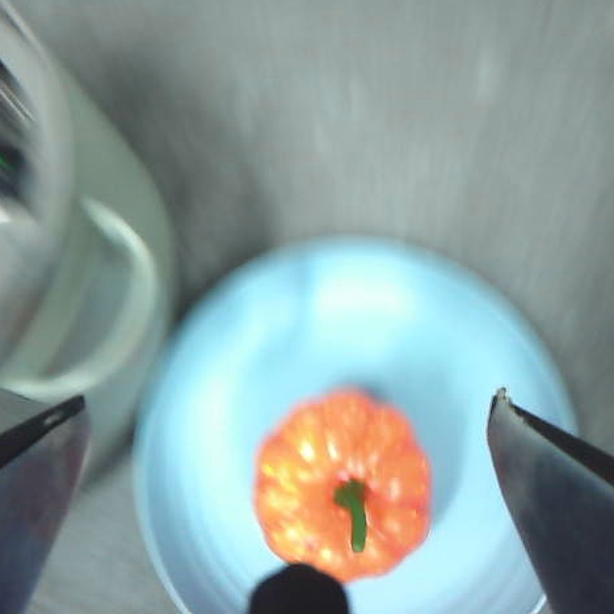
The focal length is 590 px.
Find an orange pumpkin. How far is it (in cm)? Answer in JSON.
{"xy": [345, 472], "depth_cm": 23.5}
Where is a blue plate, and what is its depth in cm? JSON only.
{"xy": [377, 315], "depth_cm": 30.9}
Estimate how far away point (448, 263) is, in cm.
31.7
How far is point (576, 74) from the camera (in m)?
0.341
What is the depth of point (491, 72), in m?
0.351
